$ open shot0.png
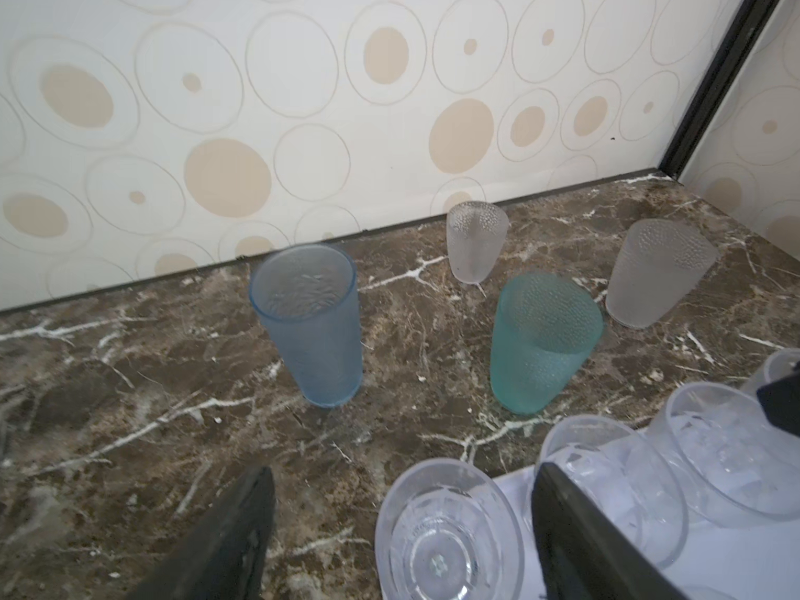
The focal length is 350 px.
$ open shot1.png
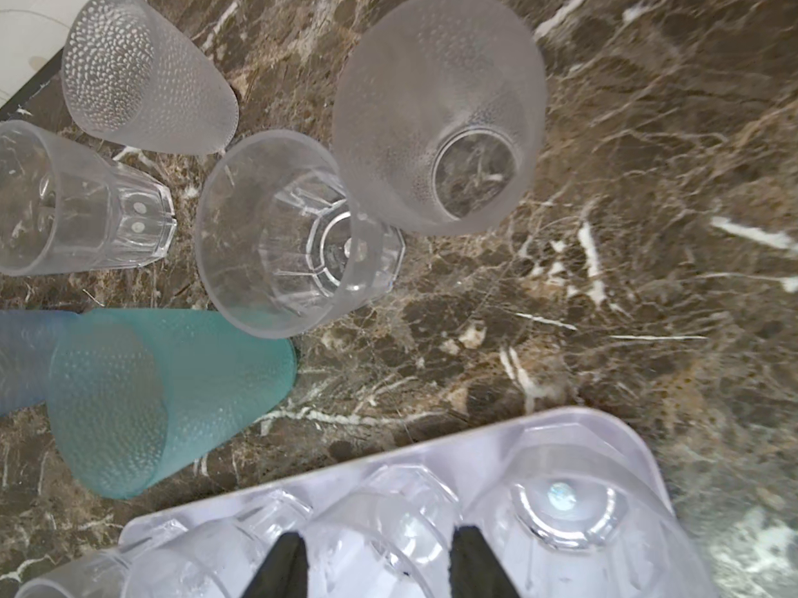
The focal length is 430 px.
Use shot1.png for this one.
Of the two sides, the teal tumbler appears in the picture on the left.
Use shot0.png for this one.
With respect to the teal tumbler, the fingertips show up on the left side of the frame.
